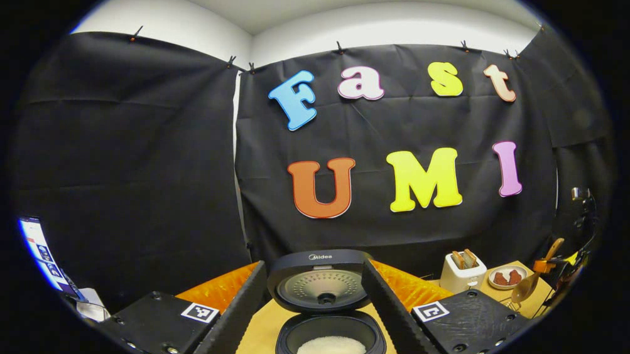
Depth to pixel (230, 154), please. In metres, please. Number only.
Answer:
0.961
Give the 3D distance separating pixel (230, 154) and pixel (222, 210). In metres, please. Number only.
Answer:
0.323
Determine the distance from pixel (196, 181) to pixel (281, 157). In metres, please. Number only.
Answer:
0.426
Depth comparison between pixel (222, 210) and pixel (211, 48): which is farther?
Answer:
pixel (211, 48)
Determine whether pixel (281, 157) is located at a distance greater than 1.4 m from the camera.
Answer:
No.
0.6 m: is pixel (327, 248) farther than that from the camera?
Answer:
Yes.
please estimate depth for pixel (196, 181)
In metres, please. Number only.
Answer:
0.786
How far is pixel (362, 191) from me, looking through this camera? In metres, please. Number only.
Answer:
0.838
